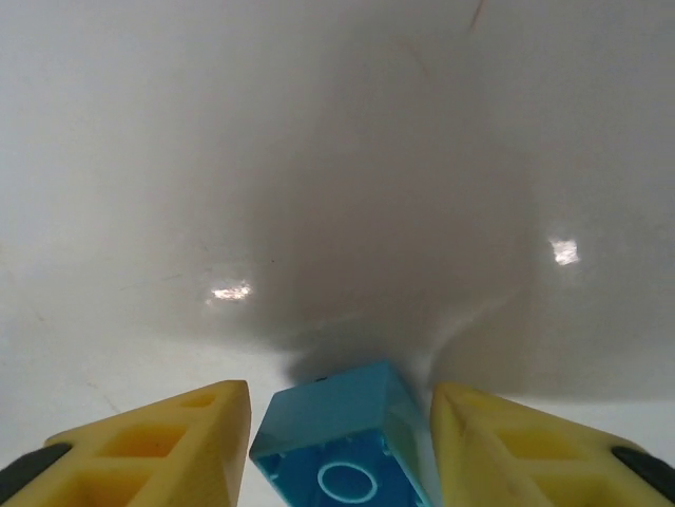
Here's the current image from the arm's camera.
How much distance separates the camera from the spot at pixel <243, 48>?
7.5 cm

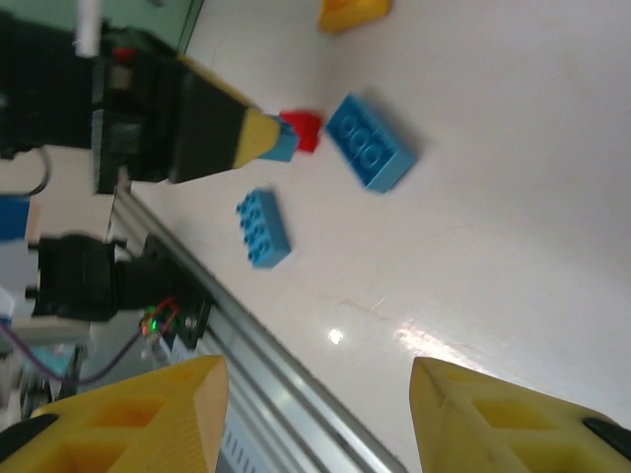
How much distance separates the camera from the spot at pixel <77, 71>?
17.3 cm

